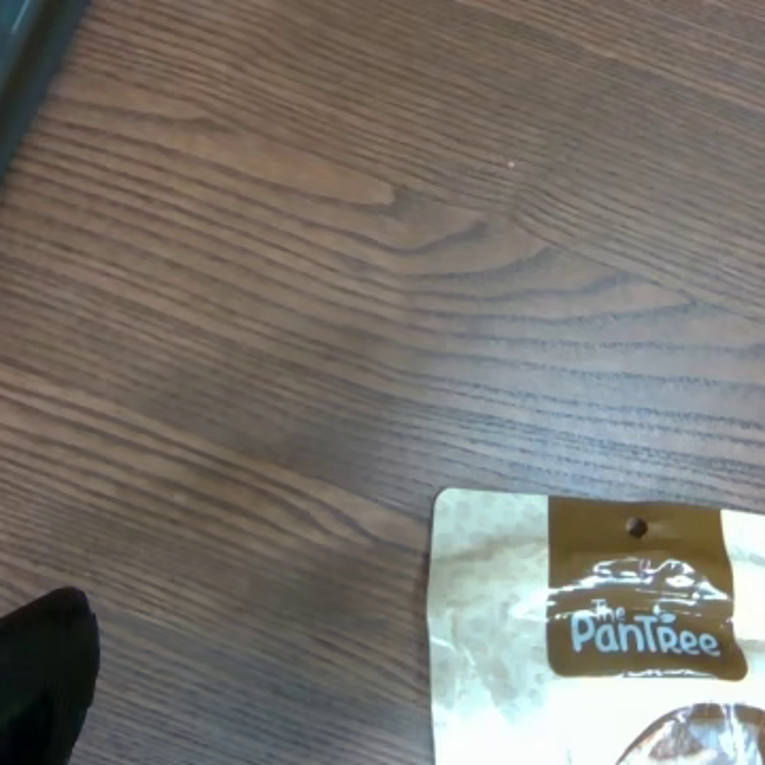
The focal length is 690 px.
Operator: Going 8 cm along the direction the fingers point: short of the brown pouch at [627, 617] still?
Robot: Yes.
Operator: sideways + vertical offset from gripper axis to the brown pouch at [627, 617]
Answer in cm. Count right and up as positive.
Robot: (6.5, -11.1)
